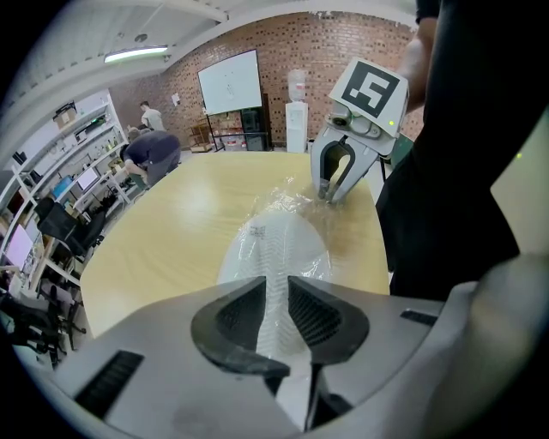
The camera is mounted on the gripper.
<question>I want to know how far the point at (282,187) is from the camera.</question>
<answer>0.251 m</answer>
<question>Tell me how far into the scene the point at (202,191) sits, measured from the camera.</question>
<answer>0.269 m</answer>
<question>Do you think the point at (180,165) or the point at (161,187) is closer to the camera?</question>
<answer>The point at (161,187)</answer>
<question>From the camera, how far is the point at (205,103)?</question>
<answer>1.779 m</answer>
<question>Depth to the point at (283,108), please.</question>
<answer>1.964 m</answer>
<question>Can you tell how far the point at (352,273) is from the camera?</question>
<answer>0.131 m</answer>
